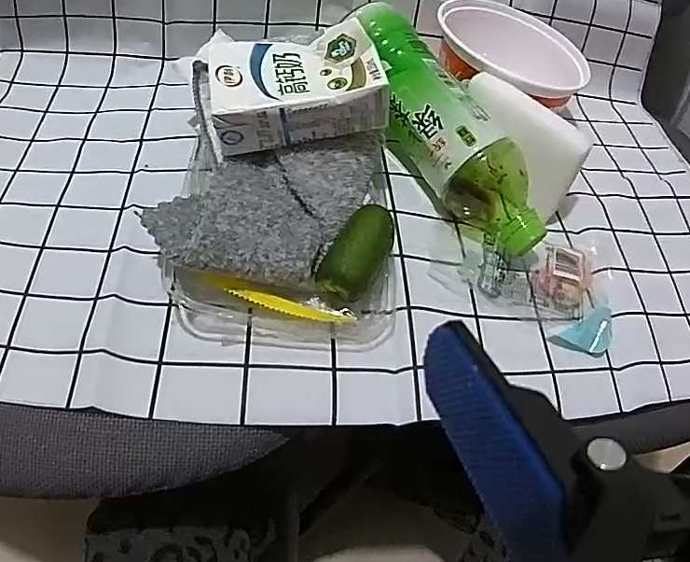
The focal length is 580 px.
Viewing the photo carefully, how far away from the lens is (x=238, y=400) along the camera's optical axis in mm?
298

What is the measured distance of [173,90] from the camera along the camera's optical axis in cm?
46.4

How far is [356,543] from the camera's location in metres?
0.71

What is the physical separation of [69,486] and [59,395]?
0.05m

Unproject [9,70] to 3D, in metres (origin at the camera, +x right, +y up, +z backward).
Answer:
(-0.312, 0.195, -0.447)

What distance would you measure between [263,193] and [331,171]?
4.6cm

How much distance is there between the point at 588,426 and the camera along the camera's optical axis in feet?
1.08

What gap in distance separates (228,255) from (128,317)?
0.250 ft

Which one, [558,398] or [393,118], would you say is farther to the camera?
[393,118]

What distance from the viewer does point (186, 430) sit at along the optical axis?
0.942ft

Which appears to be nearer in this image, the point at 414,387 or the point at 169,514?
the point at 414,387

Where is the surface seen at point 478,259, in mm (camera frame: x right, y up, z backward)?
(92, 12, -386)

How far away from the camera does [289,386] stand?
1.006 ft

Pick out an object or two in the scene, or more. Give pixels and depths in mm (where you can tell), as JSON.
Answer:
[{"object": "green plastic bottle", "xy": [446, 132], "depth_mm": 370}, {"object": "clear wrapper", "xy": [534, 281]}, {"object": "checked cloth", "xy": [45, 202], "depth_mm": 366}, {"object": "grey scouring cloth", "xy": [250, 216], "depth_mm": 322}, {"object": "milk carton", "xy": [287, 99], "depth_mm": 324}, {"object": "light blue scrap", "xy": [586, 337], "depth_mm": 362}]

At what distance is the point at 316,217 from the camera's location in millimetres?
334

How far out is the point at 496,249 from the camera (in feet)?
1.29

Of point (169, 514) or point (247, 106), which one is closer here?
point (247, 106)

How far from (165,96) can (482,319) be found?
31.8 cm
